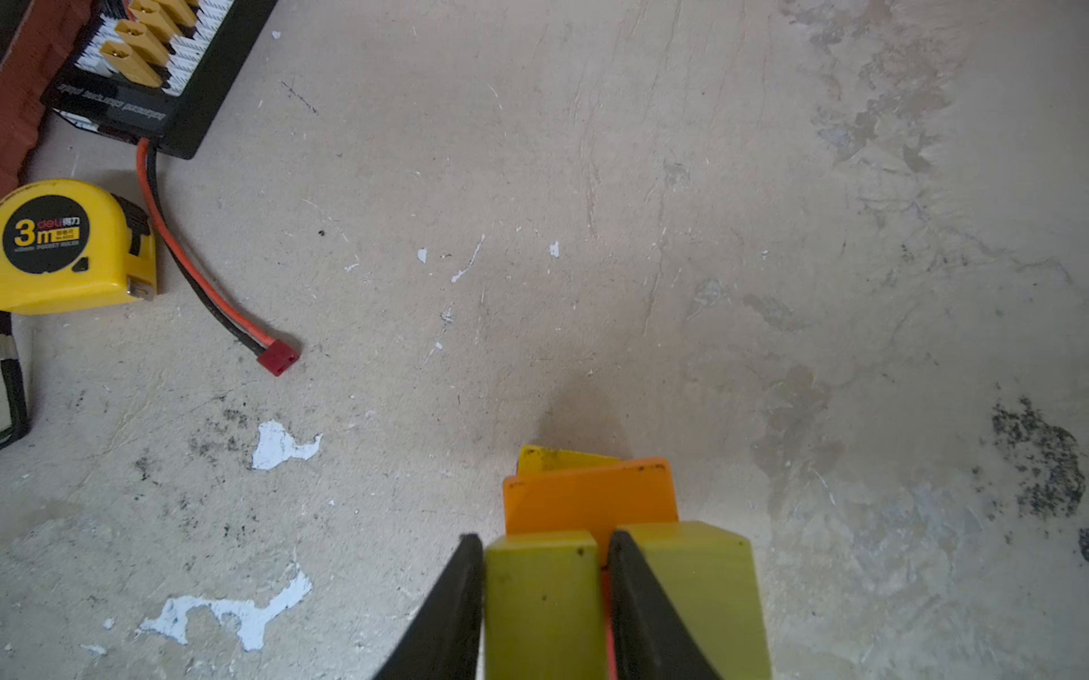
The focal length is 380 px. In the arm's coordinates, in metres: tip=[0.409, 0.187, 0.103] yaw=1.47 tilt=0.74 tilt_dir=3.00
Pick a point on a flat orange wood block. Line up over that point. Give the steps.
Flat orange wood block: at (589, 494)
Where the gripper would land: (539, 557)
Offset right in the image ≈ 0.018 m
Offset up in the image ≈ 0.011 m
Image right, in the arm's axes = (cos(yaw), sin(yaw)) = (cos(1.47), sin(1.47)) = (0.101, 0.995)
Image up, in the arm's axes = (-sin(yaw), cos(yaw)) = (-0.995, 0.101)
Move = offset right * image right + offset up * image up = 0.018 * (0.101, 0.995) + 0.011 * (-0.995, 0.101) = (-0.009, 0.019) m
Target = tip + move = (0.409, 0.187) + (-0.009, 0.019) = (0.400, 0.206) m
Distance to move = sqrt((-0.009)^2 + 0.019^2) = 0.021 m
Lined up before the move (within 0.02 m)? 0.021 >= 0.02, so no
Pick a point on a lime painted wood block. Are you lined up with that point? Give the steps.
Lime painted wood block: at (542, 607)
Where the gripper would land: (539, 557)
Offset right in the image ≈ 0.001 m
Offset up in the image ≈ -0.008 m
Image right, in the arm's axes = (cos(yaw), sin(yaw)) = (cos(1.47), sin(1.47)) = (0.101, 0.995)
Image up, in the arm's axes = (-sin(yaw), cos(yaw)) = (-0.995, 0.101)
Move = offset right * image right + offset up * image up = 0.001 * (0.101, 0.995) + (-0.008) * (-0.995, 0.101) = (0.008, 0.000) m
Target = tip + move = (0.409, 0.187) + (0.008, 0.000) = (0.417, 0.187) m
Distance to move = sqrt(0.008^2 + 0.000^2) = 0.008 m
Lined up (within 0.02 m)? 0.008 < 0.02, so yes
